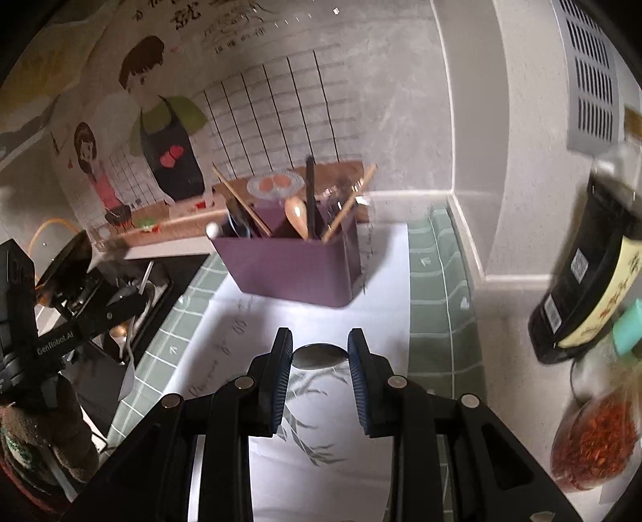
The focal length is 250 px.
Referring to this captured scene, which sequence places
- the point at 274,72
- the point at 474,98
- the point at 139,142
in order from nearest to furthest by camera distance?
the point at 474,98 < the point at 274,72 < the point at 139,142

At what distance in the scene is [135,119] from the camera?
35.7 centimetres

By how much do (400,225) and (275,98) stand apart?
0.976 ft

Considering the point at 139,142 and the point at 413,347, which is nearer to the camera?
the point at 413,347

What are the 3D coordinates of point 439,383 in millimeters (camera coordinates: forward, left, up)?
(209, -119, -111)

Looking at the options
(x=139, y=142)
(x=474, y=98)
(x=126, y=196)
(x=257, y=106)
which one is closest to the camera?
(x=474, y=98)

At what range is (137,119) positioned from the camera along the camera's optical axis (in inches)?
14.02

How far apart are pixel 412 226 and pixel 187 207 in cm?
50.0

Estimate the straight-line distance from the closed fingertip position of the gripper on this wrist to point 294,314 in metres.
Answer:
0.20

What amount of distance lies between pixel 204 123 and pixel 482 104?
1.434 feet

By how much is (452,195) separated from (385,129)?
0.15m

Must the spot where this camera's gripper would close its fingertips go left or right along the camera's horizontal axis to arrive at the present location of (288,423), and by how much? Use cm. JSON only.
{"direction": "left", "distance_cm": 3.4}

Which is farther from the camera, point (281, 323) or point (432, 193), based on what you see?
point (432, 193)

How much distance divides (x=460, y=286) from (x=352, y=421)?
188mm

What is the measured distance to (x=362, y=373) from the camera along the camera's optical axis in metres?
0.09

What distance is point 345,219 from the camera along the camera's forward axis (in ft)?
0.87

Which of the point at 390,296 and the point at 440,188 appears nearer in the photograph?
the point at 390,296

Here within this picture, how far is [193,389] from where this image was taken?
10.36 inches

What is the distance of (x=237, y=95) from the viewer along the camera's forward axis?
0.32 meters

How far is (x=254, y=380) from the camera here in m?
0.08

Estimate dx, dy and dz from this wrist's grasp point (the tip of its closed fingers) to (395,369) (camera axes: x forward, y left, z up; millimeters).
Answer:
(106, -78, -64)

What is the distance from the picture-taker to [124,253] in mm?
668

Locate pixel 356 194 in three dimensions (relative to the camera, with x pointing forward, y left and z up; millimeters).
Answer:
(262, -41, 87)

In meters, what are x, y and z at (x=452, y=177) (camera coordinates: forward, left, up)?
(0.337, -0.214, 0.155)

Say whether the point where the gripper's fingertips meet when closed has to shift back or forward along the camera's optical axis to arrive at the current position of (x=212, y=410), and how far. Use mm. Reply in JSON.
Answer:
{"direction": "back", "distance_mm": 67}

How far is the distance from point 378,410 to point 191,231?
2.007ft

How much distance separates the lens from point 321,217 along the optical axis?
0.31m
